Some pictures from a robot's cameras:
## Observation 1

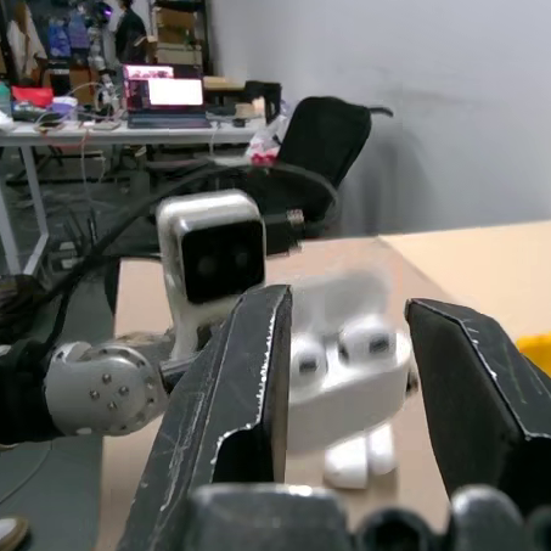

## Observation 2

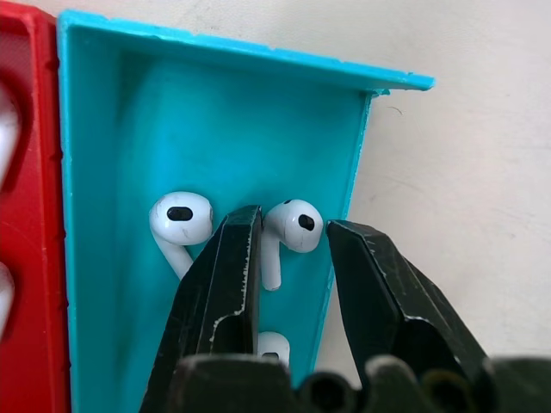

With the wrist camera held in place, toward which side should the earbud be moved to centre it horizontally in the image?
Right
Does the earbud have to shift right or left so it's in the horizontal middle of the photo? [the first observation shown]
Left
